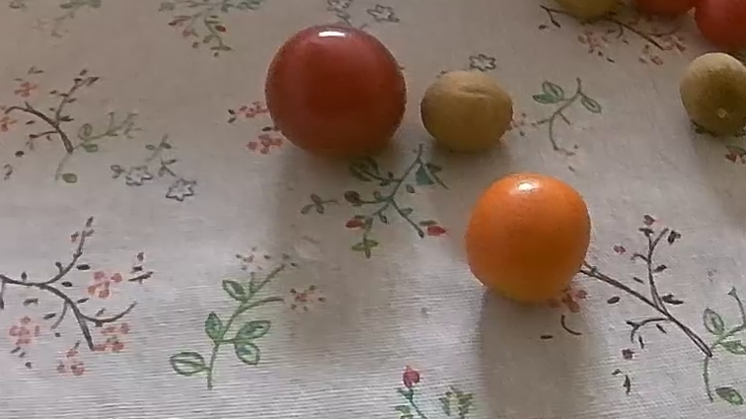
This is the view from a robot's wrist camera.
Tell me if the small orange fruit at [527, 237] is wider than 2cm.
Yes.
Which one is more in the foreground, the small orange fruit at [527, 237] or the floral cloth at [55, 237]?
small orange fruit
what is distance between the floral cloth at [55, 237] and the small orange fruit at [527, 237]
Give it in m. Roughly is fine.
0.15
